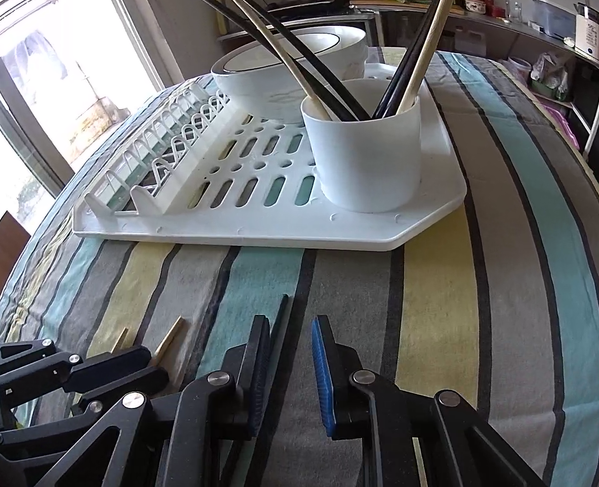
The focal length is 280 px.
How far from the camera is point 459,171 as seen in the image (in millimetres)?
155

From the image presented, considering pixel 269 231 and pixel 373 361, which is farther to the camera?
pixel 269 231

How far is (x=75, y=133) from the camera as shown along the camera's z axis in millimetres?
2467

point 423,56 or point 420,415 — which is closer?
point 420,415

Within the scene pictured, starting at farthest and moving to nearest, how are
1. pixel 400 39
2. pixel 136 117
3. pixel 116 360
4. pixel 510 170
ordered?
pixel 400 39 > pixel 136 117 > pixel 510 170 > pixel 116 360

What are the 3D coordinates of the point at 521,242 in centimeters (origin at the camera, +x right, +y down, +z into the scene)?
(14.4, -0.2, 13.9)

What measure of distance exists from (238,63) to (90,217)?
0.228 m

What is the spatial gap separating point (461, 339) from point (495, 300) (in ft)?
0.107

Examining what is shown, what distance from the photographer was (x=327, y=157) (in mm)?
145

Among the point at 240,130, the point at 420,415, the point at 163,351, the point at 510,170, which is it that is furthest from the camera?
the point at 240,130

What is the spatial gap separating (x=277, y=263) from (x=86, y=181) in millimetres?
383

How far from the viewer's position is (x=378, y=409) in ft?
0.205

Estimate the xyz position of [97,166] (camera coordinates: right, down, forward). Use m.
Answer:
(-0.330, -0.130, 0.360)

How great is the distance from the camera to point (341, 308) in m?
0.143

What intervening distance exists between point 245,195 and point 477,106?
0.266m

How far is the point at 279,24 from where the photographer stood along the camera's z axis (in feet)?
0.465

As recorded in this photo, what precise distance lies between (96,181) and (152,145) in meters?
0.096

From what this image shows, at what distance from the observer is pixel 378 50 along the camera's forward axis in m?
0.381

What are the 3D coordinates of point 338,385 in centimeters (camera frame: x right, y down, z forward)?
(1.2, 4.1, 7.4)

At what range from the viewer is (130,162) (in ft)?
0.874

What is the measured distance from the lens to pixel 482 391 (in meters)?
0.099

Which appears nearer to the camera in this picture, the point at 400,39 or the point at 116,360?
the point at 116,360

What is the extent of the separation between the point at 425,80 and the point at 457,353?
32.8 cm
